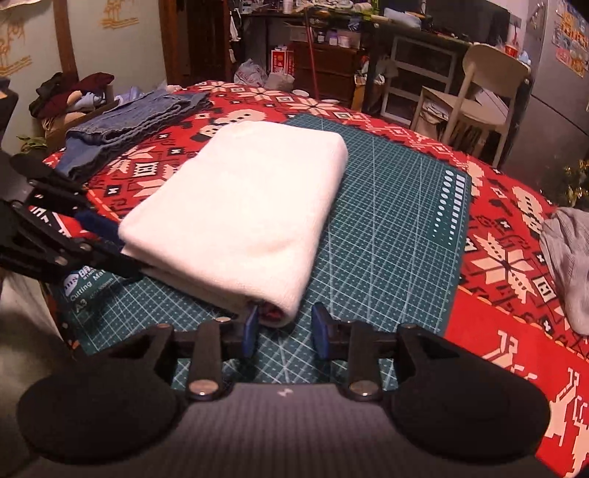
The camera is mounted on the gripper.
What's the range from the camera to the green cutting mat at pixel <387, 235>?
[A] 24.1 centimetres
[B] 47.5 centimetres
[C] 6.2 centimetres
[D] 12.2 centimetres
A
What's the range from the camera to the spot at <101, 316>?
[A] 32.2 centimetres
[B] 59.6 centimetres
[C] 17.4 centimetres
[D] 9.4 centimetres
C
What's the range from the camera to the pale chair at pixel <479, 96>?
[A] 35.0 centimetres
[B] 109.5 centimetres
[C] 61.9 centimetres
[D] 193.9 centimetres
B
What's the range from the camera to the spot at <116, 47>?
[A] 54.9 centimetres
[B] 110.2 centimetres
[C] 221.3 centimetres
B
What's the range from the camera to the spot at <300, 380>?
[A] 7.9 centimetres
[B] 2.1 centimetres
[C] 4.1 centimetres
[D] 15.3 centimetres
D
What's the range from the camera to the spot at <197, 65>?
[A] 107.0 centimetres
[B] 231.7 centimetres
B
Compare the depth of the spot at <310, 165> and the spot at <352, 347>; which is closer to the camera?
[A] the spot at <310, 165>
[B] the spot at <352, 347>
B
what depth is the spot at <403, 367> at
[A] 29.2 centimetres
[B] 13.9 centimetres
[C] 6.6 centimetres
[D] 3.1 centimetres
C
